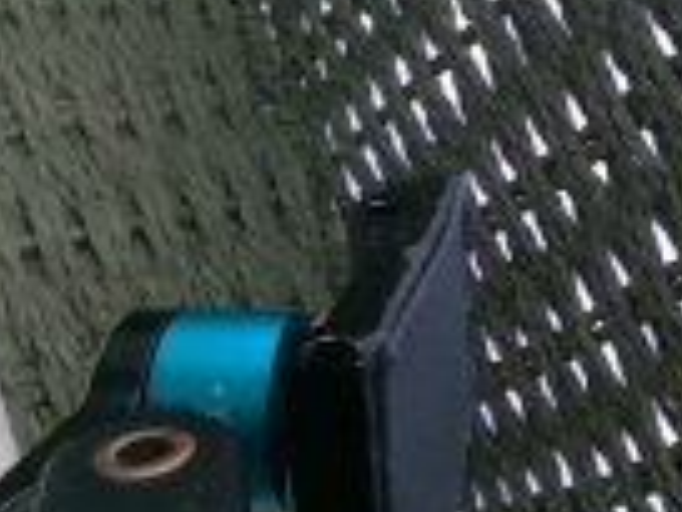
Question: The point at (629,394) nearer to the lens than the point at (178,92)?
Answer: yes

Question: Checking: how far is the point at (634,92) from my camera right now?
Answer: 15.8 centimeters

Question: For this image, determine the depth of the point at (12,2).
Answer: 22.2 centimeters

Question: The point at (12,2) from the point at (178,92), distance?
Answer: 3.3 centimeters

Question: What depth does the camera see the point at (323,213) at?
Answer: 23.3 centimeters

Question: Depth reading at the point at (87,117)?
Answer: 21.9 centimeters

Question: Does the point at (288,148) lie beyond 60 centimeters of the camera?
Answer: no

